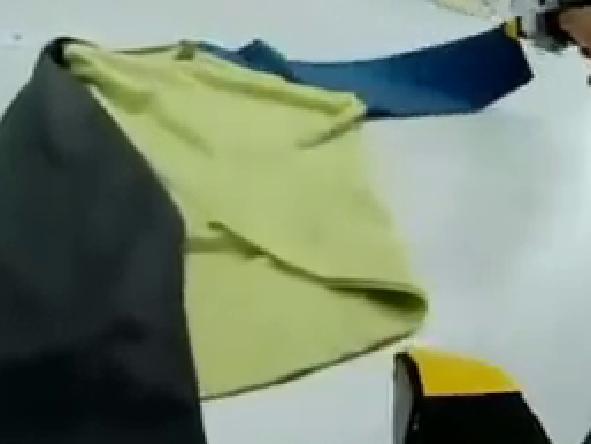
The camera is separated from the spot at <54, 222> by 0.23 m.
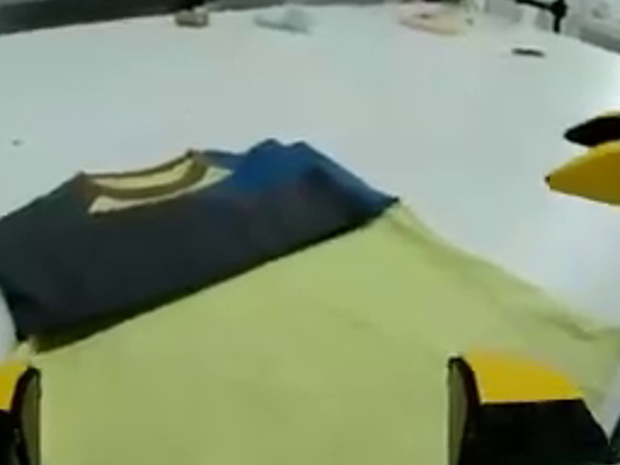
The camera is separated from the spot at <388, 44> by 1.10 m.
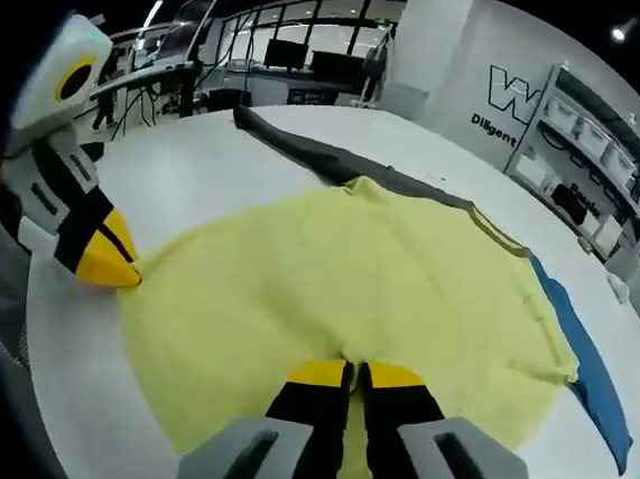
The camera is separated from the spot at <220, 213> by 0.19 m.
